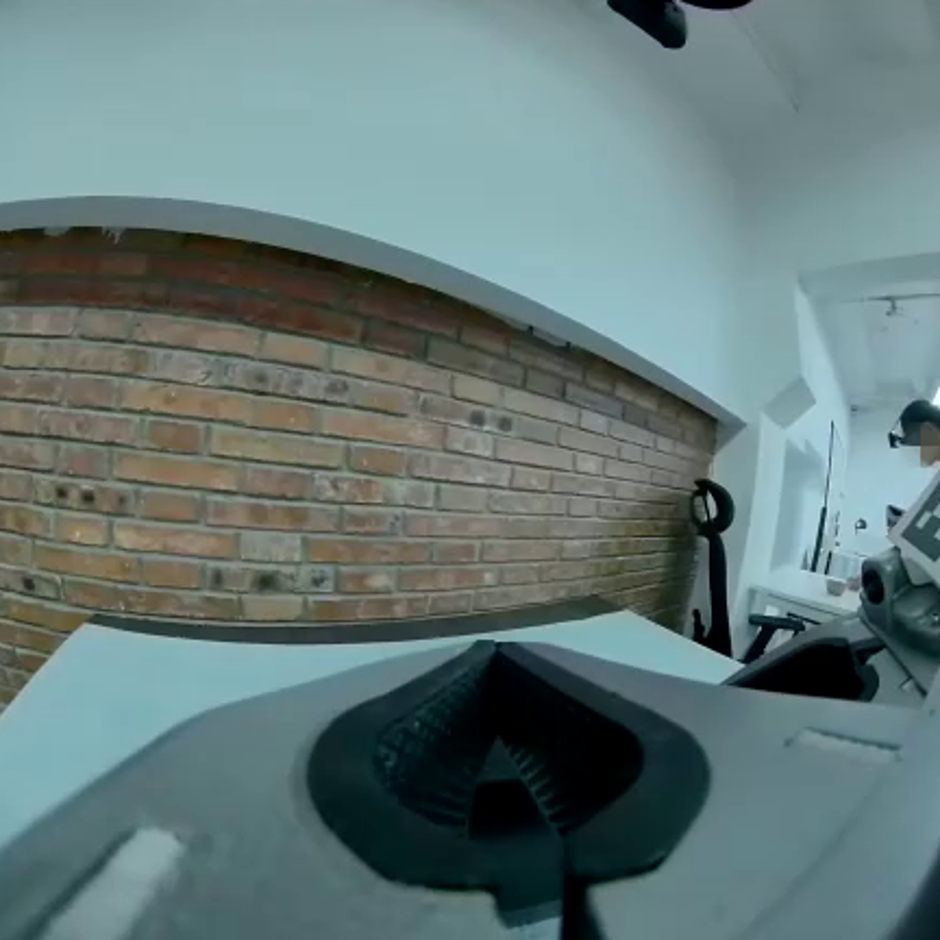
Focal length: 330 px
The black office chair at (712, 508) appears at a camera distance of 99.0 cm.
